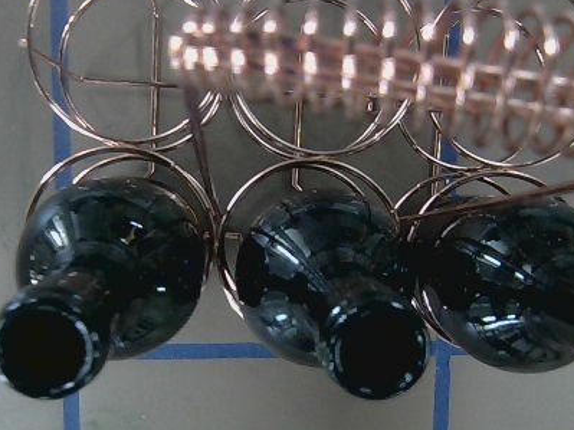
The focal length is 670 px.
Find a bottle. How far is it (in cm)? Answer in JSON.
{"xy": [99, 301], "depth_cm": 17.4}
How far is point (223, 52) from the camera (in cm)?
9.7
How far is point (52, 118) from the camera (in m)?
0.40
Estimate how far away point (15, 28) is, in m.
0.39
